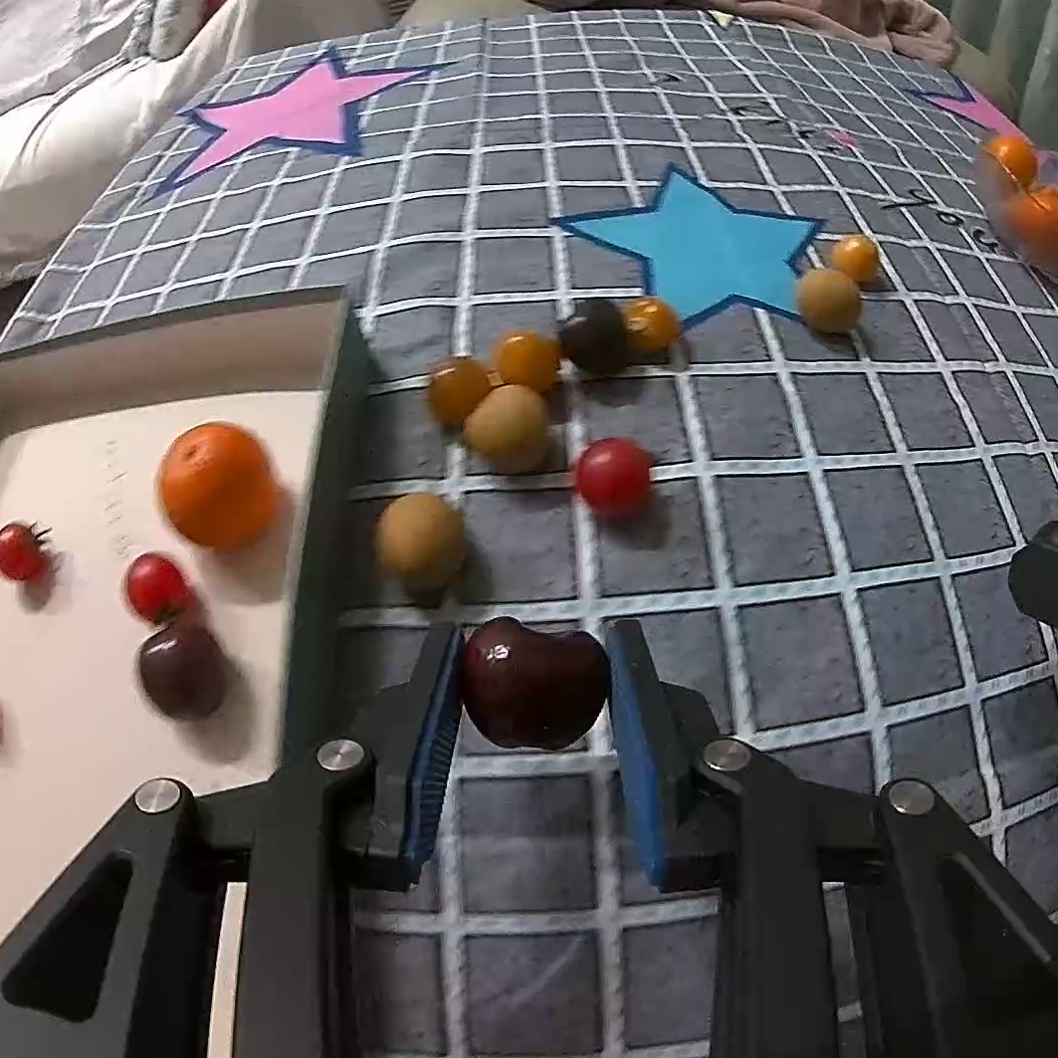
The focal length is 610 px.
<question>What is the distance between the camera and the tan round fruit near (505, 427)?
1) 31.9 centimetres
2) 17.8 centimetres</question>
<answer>2) 17.8 centimetres</answer>
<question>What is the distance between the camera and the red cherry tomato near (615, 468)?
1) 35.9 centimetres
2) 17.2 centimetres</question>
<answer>2) 17.2 centimetres</answer>
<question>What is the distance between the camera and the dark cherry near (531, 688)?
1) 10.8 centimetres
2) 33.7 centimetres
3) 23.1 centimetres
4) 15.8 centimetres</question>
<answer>1) 10.8 centimetres</answer>
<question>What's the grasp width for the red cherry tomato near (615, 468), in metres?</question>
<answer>0.022 metres</answer>
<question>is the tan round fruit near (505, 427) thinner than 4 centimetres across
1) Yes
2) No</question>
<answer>1) Yes</answer>
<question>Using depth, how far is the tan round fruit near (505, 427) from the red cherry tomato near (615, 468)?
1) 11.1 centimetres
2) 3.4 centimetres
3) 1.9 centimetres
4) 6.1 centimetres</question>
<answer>2) 3.4 centimetres</answer>
